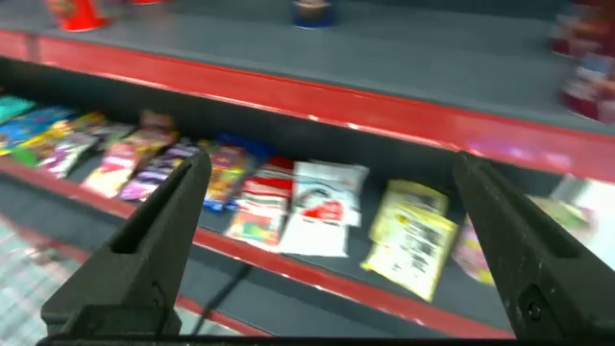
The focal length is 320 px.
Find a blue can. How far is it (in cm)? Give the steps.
Position in the image: (317, 15)
Edge pixels: (293, 13), (336, 13)
Apparent size = 336 − 293 = 43 px
Physical size ≈ 6.3 cm
Depth = focal length × physical size ÷ apparent size = 320 × 6.3 ÷ 43 = 46.9 cm
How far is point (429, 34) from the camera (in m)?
0.447
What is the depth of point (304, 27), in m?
0.465
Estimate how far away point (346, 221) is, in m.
0.689
